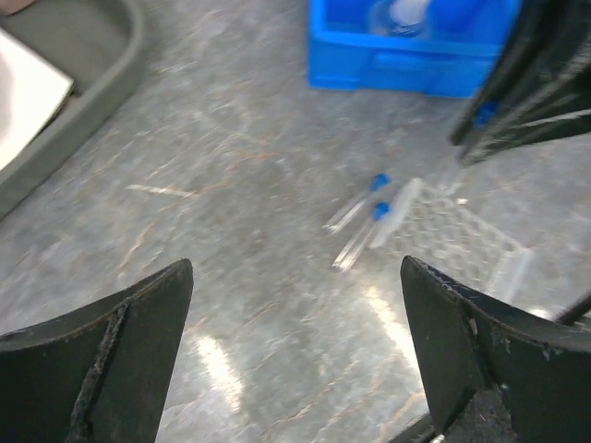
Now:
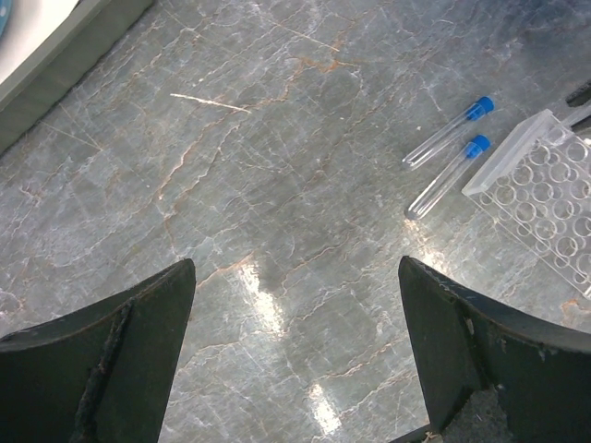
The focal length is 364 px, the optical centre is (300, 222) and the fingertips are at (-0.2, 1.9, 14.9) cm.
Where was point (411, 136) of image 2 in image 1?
[329, 207]
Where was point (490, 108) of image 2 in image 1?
[387, 181]
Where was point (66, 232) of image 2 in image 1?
[28, 315]
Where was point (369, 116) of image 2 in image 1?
[295, 193]
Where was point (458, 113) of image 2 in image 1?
[363, 186]
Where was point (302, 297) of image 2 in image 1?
[253, 350]
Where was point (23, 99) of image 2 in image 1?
out of view
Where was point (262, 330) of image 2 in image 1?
[219, 385]
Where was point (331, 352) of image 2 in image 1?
[282, 397]
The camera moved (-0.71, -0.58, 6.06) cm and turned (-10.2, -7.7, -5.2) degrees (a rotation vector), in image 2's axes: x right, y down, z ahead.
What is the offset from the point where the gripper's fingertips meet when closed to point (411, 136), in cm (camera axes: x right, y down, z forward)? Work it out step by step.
Match in image 1: (329, 207)
Lens distortion: small
With the camera's turn undone = (329, 207) rotated by (10.2, 7.7, 5.2) degrees = (385, 145)
Disparity in x = 385 - 411 = -26 px
Pixels from centre = 385 - 300 = 85 px
Depth = (focal length × move right - pixels from centre × move ahead) / disparity = (364 × (-0.71) - 85 × 6.06) / (-26) = (-258.44 - 515.1) / (-26) = -773.54 / (-26) = 29.8 cm
Right of the camera = (x - centre x) × depth / focal length = (411 - 300) × 29.8 / 364 = 9.1 cm
Down from the camera = (y - centre y) × depth / focal length = (136 - 222) × 29.8 / 364 = -7.0 cm
Offset = (right, down, depth) - fingertips = (9.1, -7.0, 29.8) - (-0.2, 1.9, 14.9) = (9.3, -8.9, 14.9) cm
Between the fingers? no
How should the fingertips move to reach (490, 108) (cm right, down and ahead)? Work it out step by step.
Match in image 1: (387, 181)
Lens distortion: small, but the parallax is too slight for a reliable depth
Estimated depth ≈ 28.3 cm
Right of the camera ≈ 15.0 cm
Down from the camera ≈ -9.0 cm
Offset = (right, down, depth) - fingertips = (15.0, -9.0, 28.3) - (-0.2, 1.9, 14.9) = (15.2, -10.9, 13.4) cm
Between the fingers? no
